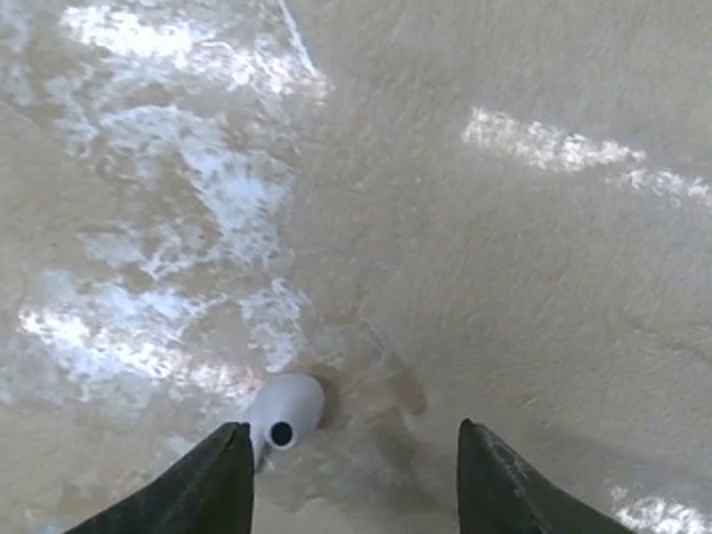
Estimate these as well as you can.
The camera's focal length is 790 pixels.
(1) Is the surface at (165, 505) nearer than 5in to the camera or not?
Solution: Yes
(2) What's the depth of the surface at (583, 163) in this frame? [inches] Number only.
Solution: 6.8
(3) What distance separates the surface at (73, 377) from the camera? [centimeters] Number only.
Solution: 19.7
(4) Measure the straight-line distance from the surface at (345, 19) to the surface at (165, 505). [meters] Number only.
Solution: 0.120
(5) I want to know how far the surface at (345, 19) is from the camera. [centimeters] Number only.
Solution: 18.0
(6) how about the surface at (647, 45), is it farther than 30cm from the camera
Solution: No
